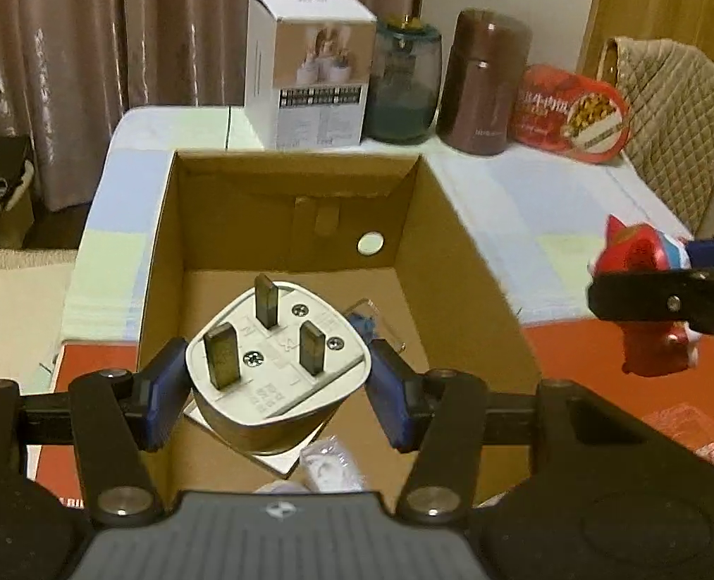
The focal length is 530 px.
The surface at (29,306) has a depth from the camera of 29 inches.
Looking through the camera, the surface at (423,414) is about 4 inches away.
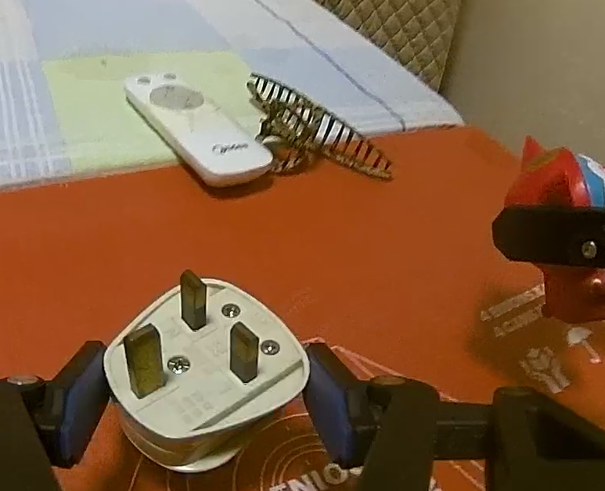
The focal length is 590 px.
The surface at (557,375) has a depth from the camera of 10 inches.
Looking through the camera, the surface at (201,399) is about 5 inches away.
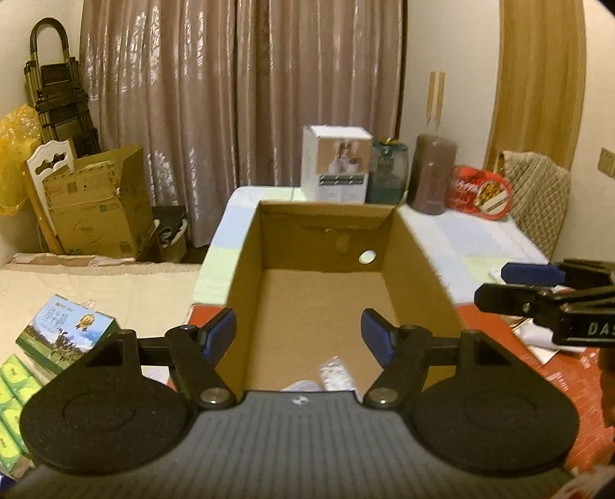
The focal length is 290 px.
The surface at (443,194) has a depth from the camera of 27 inches.
Looking through the camera, the surface at (204,279) is about 18 inches away.
